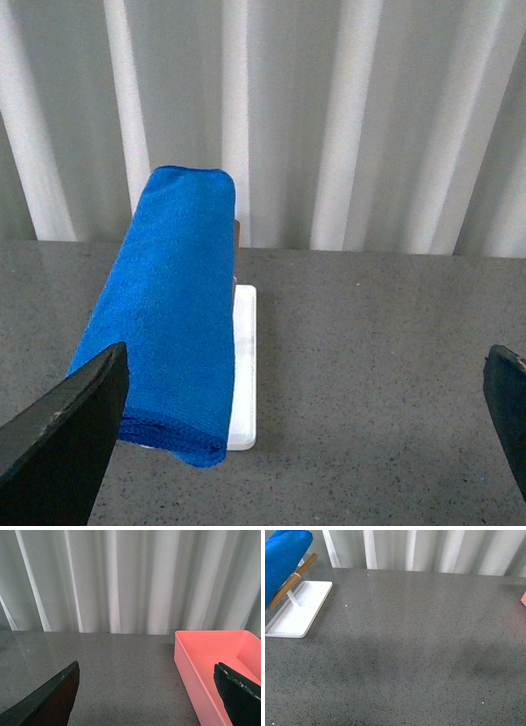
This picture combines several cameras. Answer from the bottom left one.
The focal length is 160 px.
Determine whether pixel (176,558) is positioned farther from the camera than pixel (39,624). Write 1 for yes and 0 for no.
0
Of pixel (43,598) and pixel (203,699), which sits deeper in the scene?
pixel (43,598)
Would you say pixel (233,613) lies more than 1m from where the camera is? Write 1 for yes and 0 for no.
0
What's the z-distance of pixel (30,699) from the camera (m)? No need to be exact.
0.07
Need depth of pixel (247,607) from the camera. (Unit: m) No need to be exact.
0.61
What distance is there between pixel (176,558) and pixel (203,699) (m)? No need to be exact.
0.45
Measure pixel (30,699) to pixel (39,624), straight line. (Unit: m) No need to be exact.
0.77
